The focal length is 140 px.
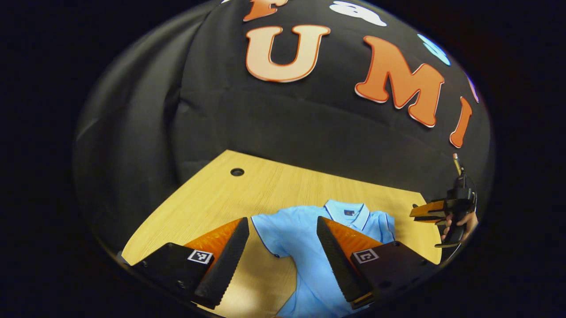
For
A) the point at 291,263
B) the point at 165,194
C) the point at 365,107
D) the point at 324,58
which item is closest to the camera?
the point at 291,263

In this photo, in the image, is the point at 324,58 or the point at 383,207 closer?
the point at 324,58

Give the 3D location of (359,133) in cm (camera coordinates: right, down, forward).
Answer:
(28.1, -11.9, 45.0)

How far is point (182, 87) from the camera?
0.44 meters

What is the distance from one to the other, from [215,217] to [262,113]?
0.42m

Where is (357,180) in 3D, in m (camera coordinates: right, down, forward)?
(0.322, 0.091, 0.545)

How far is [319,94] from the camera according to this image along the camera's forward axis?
1.315 feet

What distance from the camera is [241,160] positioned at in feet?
1.92

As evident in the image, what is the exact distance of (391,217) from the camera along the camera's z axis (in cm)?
35.3

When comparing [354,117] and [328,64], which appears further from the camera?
[354,117]

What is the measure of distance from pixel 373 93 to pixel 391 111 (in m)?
0.11

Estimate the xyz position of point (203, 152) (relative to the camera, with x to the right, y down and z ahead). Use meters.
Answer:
(-0.388, -0.057, 0.615)

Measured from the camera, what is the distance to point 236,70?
0.40 meters

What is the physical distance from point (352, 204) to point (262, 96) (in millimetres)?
528

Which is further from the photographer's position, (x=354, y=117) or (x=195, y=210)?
(x=354, y=117)

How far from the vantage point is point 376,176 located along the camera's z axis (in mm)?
537

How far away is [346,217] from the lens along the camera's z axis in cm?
37.3

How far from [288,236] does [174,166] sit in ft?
2.12

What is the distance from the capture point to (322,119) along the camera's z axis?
45.5 centimetres

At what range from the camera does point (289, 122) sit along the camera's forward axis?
19.25 inches

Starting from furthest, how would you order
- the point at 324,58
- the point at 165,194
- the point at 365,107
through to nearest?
the point at 165,194 → the point at 365,107 → the point at 324,58

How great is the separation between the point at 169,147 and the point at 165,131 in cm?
9.5

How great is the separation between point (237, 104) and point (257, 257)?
564 mm
